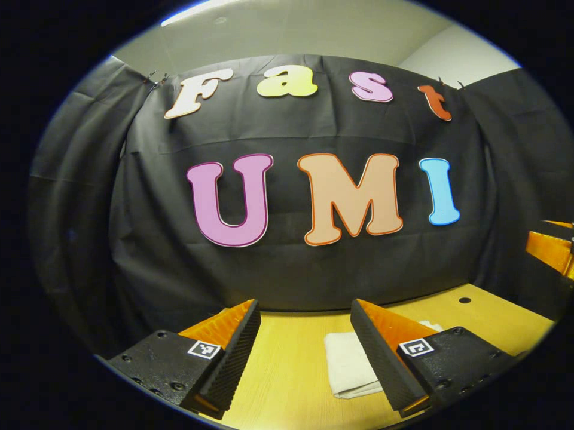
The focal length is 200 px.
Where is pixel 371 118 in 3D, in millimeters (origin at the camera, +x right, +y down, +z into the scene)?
(230, -312, 437)

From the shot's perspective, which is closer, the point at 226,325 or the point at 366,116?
the point at 226,325

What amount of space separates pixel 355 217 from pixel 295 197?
167 mm

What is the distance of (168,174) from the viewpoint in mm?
497

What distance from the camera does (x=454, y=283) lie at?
1.702 ft

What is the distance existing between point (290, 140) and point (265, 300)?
0.535 m

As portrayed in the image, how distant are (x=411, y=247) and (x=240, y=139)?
608 millimetres

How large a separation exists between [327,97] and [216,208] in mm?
474

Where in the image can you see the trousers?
(346,364)

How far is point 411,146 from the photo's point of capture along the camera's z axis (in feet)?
1.448

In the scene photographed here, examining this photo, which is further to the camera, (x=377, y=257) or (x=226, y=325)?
(x=377, y=257)

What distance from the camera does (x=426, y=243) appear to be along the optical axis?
482 millimetres

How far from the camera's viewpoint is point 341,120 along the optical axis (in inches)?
17.47

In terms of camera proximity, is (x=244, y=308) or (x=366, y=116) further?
(x=366, y=116)

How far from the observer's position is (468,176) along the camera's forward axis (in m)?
0.433

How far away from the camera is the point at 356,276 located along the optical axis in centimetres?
50.8

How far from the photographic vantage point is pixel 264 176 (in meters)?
0.476

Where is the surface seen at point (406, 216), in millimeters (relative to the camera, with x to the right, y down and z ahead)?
(337, 4, 468)
